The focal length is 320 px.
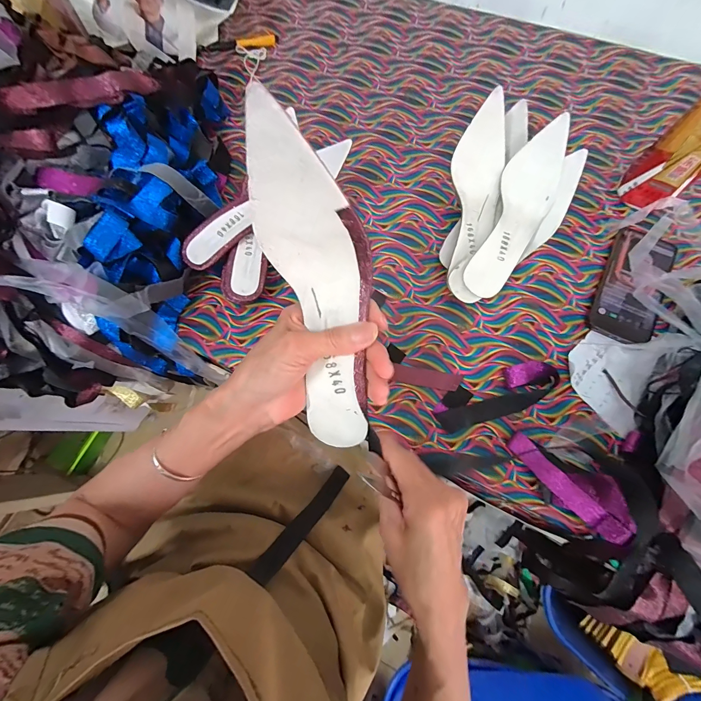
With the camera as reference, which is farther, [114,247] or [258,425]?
[114,247]

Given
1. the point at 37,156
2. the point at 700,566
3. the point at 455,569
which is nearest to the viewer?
the point at 455,569

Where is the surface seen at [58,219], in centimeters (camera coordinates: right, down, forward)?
(-34.2, -15.3, 38.0)

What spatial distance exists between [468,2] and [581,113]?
1.039 feet

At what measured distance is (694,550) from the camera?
0.31m

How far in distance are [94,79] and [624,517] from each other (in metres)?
0.83

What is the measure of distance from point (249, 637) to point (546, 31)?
946 millimetres

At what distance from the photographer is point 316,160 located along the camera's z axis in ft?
0.64

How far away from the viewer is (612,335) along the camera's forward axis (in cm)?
42.1

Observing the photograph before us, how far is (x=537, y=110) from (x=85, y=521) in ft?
2.61

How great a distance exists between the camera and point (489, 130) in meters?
0.43

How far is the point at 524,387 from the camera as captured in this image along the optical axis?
410 millimetres

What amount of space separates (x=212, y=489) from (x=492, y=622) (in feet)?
3.06

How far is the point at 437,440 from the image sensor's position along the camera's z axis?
0.40m

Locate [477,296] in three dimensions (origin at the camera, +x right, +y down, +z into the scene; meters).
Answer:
(0.165, -0.070, 0.421)

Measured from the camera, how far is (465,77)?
1.827ft

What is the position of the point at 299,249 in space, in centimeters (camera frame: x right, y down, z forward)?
(-3.8, -7.5, 24.1)

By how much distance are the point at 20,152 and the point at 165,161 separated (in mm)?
144

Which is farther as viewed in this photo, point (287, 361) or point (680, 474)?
point (680, 474)

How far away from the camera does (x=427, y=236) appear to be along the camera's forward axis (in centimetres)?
47.4

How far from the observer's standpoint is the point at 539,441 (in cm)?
39.1

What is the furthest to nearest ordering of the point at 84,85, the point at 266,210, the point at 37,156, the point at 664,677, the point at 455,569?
the point at 664,677, the point at 84,85, the point at 37,156, the point at 455,569, the point at 266,210

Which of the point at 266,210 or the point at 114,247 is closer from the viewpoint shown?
the point at 266,210
